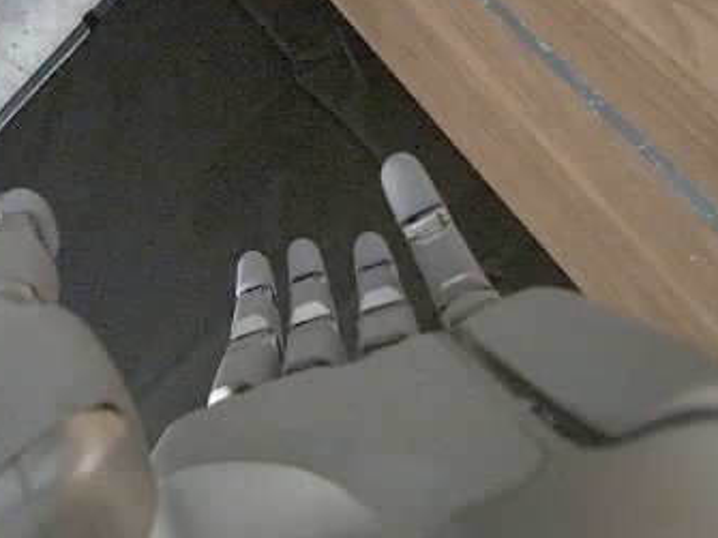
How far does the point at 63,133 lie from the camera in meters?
0.750

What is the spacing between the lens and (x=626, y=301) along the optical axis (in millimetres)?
558

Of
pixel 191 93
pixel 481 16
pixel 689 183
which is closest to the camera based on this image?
pixel 689 183

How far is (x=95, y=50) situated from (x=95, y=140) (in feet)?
0.562

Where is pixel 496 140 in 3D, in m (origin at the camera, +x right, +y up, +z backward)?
(0.137, 0.128, -0.567)

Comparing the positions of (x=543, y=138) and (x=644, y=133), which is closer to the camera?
(x=644, y=133)

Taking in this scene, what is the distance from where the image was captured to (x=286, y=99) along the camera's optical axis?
0.712m

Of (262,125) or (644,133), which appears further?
(262,125)

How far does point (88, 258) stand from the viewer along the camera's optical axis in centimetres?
69.4

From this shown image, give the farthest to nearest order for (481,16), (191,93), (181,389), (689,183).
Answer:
(191,93) → (181,389) → (481,16) → (689,183)

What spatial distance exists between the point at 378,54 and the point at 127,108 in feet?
1.376

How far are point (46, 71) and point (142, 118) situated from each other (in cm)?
26.0

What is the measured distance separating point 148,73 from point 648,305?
73.6 cm

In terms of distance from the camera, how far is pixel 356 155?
68.2cm

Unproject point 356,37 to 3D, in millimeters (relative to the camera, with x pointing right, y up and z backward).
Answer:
(-10, 314, -715)

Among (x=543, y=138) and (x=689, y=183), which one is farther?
(x=543, y=138)

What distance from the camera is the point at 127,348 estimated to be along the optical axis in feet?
2.154

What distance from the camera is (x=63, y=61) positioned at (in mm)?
782

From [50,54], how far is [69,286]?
17.59 inches

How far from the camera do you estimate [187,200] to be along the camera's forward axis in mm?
696

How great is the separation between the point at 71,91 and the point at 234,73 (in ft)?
1.070

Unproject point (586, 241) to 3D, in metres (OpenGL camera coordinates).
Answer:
(0.210, 0.027, -0.543)

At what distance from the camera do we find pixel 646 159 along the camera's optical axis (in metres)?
0.397
